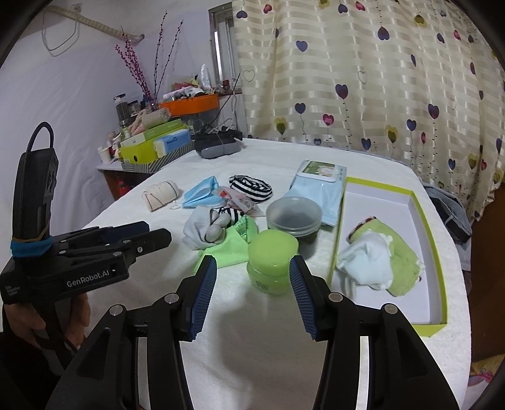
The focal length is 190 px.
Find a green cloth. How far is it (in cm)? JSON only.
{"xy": [406, 268], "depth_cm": 15.9}
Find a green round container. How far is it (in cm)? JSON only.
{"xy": [272, 249], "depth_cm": 18.6}
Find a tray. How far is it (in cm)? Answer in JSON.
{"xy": [395, 205], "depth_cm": 30.4}
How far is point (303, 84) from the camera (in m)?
0.616
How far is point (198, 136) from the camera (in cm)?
56.4
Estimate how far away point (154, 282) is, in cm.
22.8
